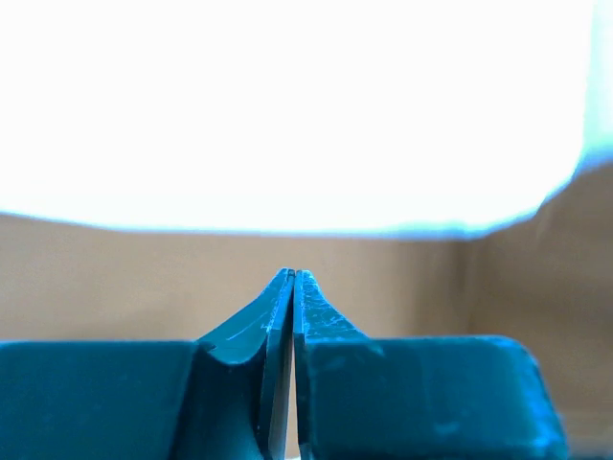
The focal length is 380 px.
What's the depth of the spot at pixel (357, 45) in this frame? In centimetres, please. A rough figure will do. Leave out the unit.
36
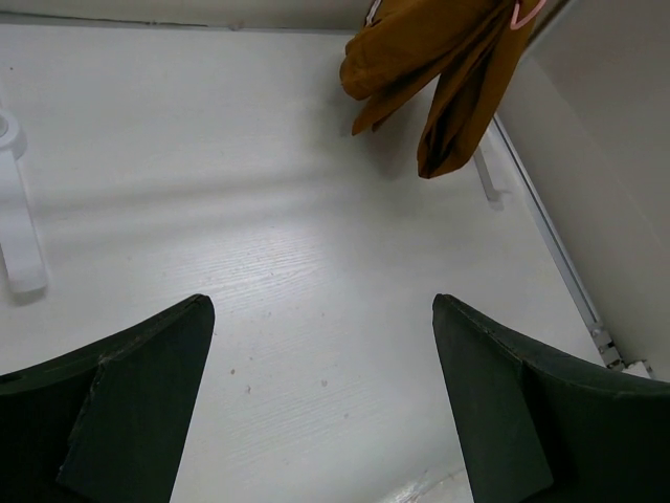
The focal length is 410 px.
What's the depth of the spot at pixel (194, 429) in this frame? In centimetres, please. A rough figure will do. Leave out the unit.
43
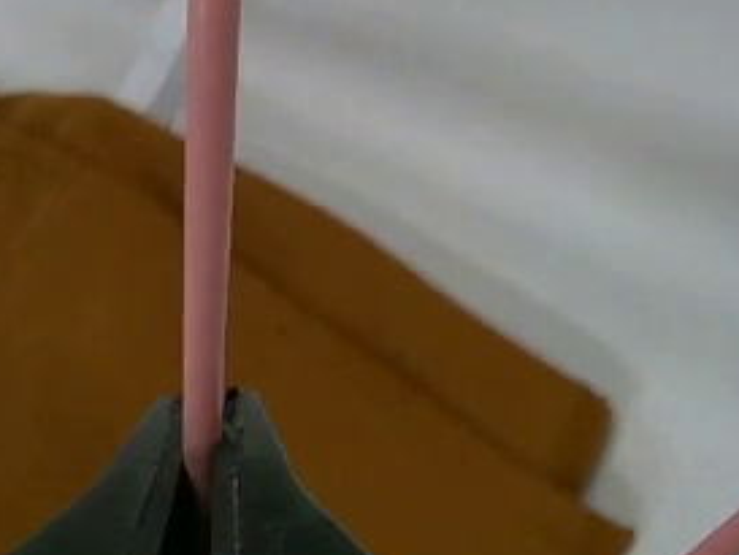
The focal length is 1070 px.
What's the depth of the spot at pixel (580, 442) in this frame? In centimetres, please. A rough figure will do. Leave out the unit.
35
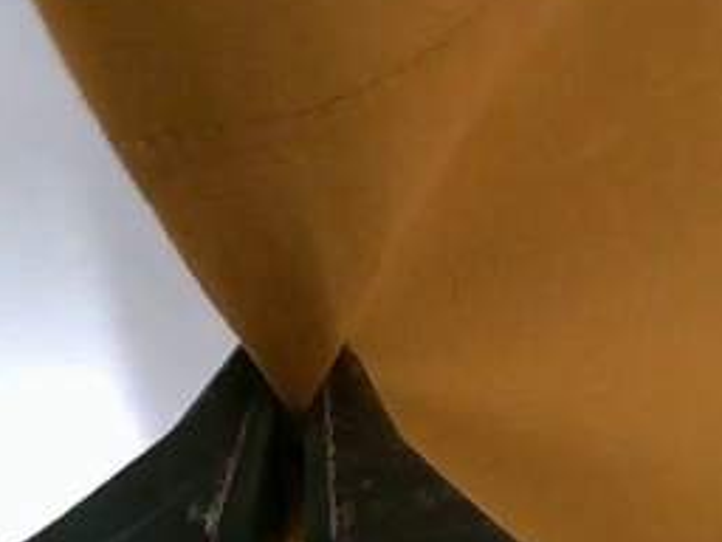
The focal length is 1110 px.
What's the depth of the spot at pixel (478, 139) in this frame? In centimetres, please. A rough figure will do. Leave out the unit.
15
